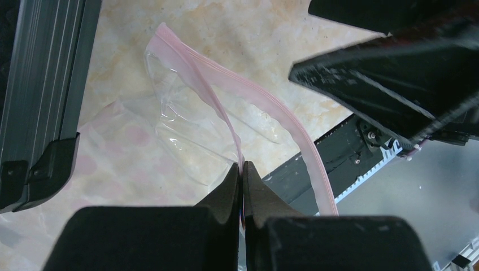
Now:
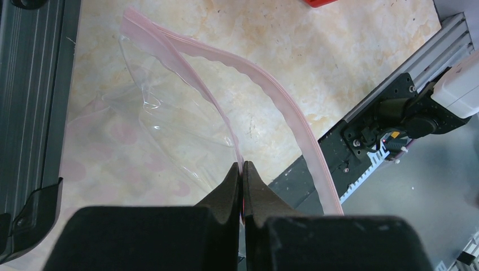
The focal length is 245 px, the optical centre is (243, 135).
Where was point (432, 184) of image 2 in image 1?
[440, 185]
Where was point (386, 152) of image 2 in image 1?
[399, 148]
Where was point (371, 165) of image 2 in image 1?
[382, 159]
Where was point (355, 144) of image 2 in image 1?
[369, 136]
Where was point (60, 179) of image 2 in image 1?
[78, 133]
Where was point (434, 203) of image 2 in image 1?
[439, 205]
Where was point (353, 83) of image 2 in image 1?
hidden
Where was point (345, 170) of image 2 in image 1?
[356, 161]
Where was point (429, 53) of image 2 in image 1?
hidden
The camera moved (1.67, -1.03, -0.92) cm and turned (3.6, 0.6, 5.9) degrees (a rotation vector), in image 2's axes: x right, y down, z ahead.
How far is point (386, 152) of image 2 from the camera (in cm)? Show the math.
In image 1: (399, 148)
Lens distortion: small
Without the rotation = (399, 148) rotated by (-3.6, -0.6, -5.9) degrees = (397, 147)
Parallax in x = 397 − 386 = 11 px
Pixels from centre = 397 − 243 = 154 px
Depth = (focal length × move right − pixels from centre × move ahead) ÷ parallax = (245 × 1.67 − 154 × (-0.92)) ÷ 11 = (409.15 − (-141.68)) ÷ 11 = 550.83 ÷ 11 = 50.1 cm
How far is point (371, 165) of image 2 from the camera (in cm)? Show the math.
In image 1: (382, 159)
Lens distortion: small
Without the rotation = (382, 159) rotated by (-3.6, -0.6, -5.9) degrees = (382, 160)
Parallax in x = 382 − 371 = 11 px
Pixels from centre = 382 − 243 = 139 px
Depth = (focal length × move right − pixels from centre × move ahead) ÷ parallax = (245 × 1.67 − 139 × (-0.92)) ÷ 11 = (409.15 − (-127.88)) ÷ 11 = 537.03 ÷ 11 = 48.8 cm
